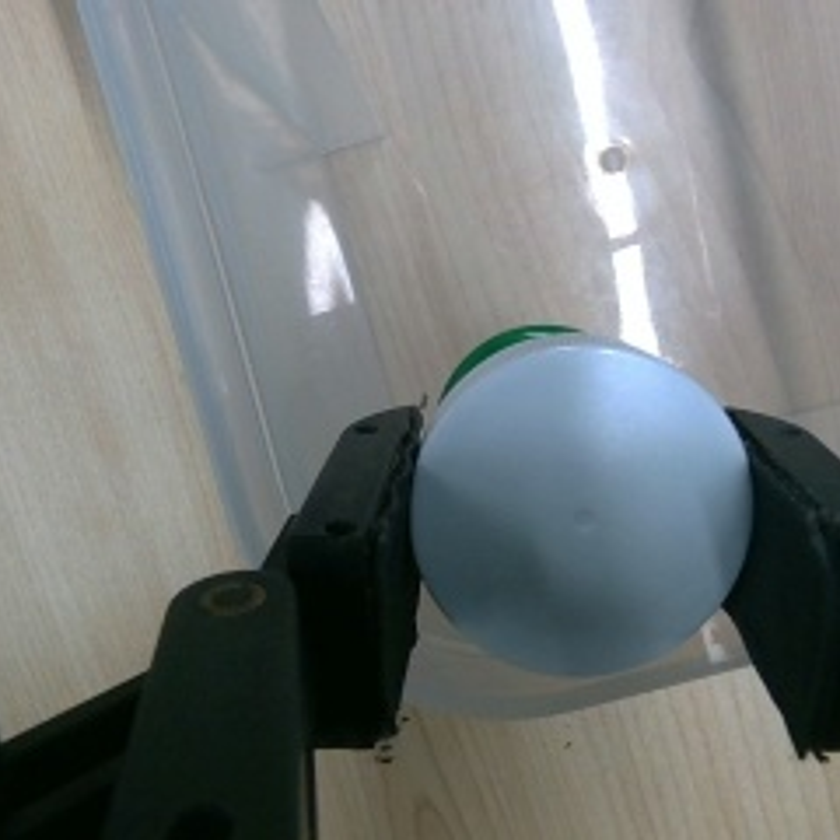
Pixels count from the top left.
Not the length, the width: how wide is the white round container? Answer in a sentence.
The true width of the white round container is 3.9 centimetres.
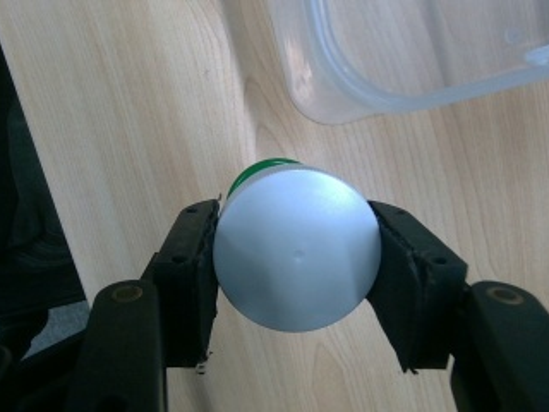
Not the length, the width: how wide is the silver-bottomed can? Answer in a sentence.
The true width of the silver-bottomed can is 4.0 centimetres.
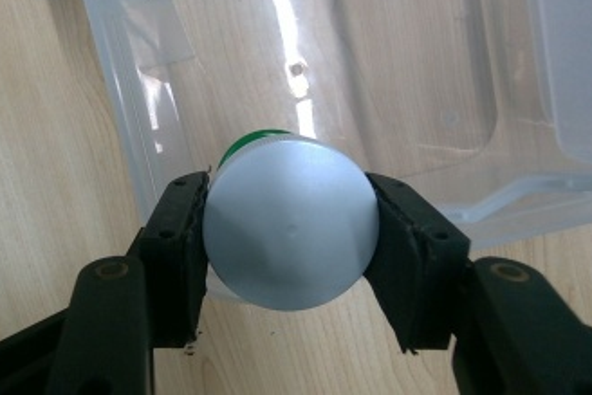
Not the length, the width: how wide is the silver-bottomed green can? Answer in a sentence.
The true width of the silver-bottomed green can is 3.9 centimetres.
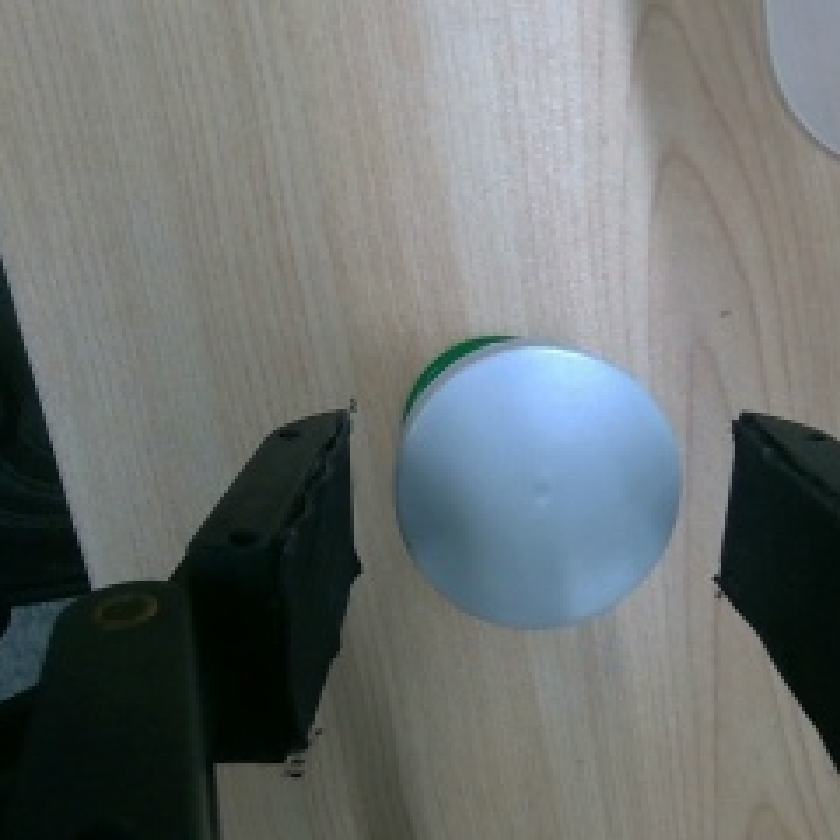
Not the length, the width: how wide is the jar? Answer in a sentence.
The true width of the jar is 3.3 centimetres.
